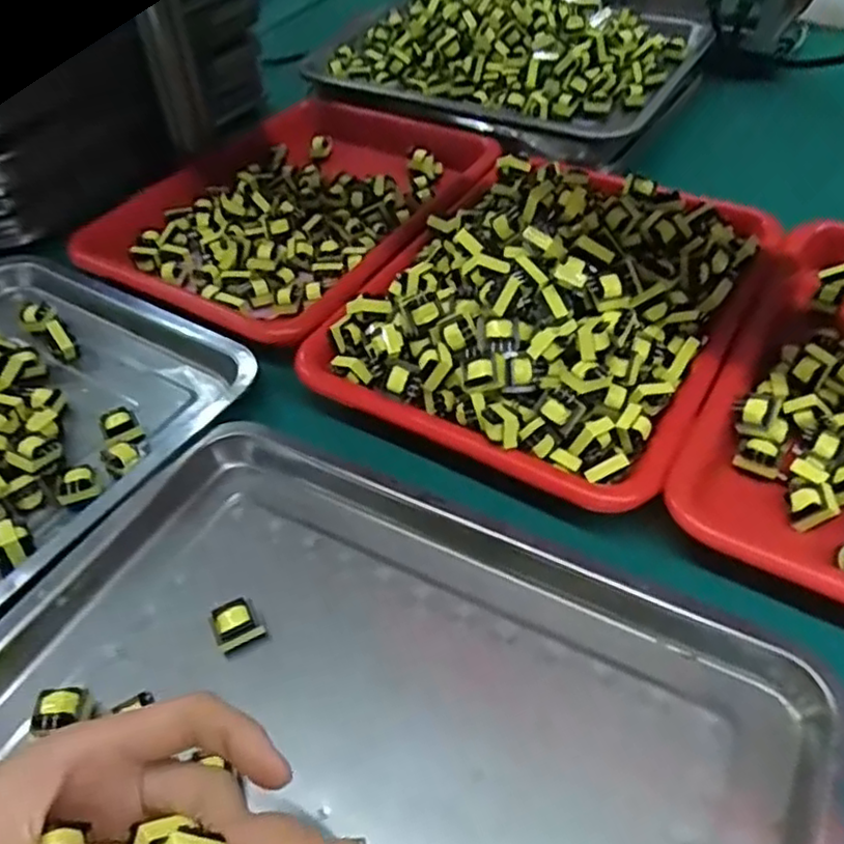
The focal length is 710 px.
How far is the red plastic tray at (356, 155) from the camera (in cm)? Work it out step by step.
Edges: (67, 249), (499, 146)
True size ≈ 41.8 cm
Apparent size = √((499 - 67)² + (249 - 146)²) = 444 px
Depth = focal length × true size / apparent size = 710 × 41.8 / 444 = 66.8 cm
